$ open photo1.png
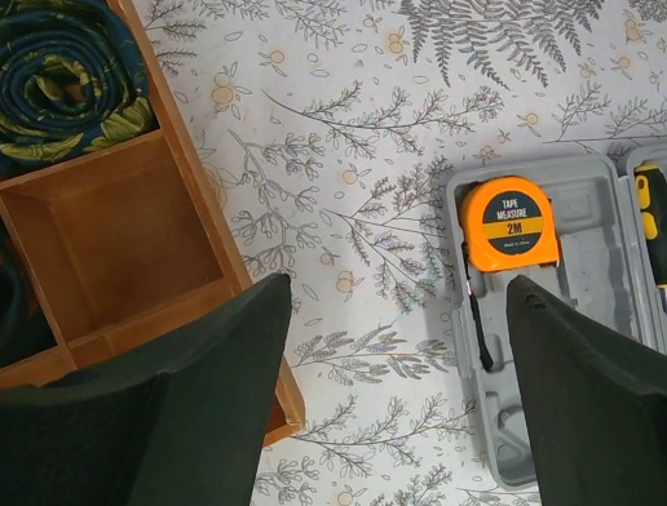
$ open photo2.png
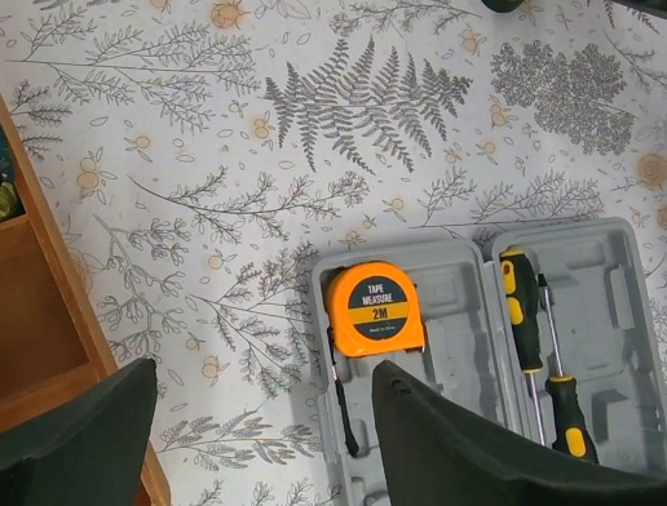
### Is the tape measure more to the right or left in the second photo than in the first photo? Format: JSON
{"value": "left"}

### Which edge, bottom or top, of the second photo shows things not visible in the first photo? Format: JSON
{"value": "top"}

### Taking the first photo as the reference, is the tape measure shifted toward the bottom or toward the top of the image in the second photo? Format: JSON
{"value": "toward the bottom"}

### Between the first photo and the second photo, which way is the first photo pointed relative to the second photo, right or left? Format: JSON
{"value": "left"}

